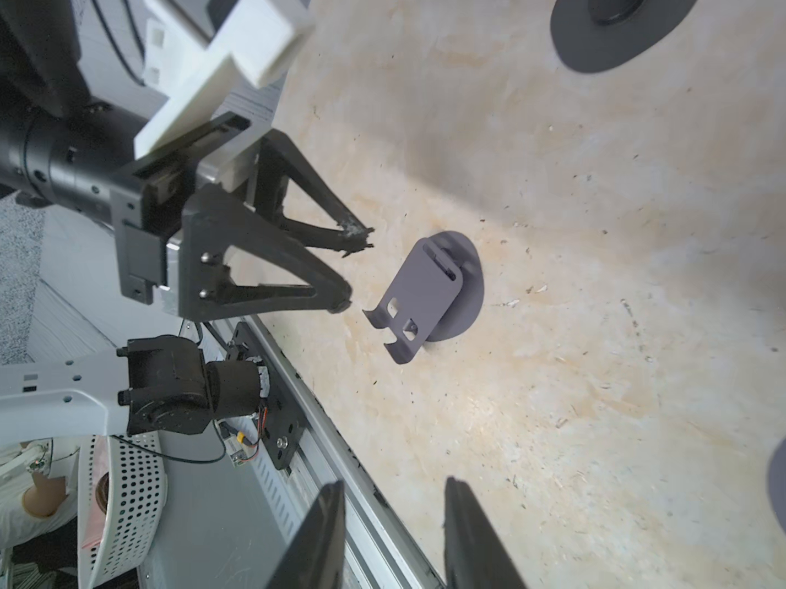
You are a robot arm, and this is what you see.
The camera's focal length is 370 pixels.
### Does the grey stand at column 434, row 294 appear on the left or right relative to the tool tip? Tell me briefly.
My answer: right.

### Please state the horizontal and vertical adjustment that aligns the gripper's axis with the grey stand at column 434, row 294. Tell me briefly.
Move the gripper 0.027 metres right and 0.047 metres down.

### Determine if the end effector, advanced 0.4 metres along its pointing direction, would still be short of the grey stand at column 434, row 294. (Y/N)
N

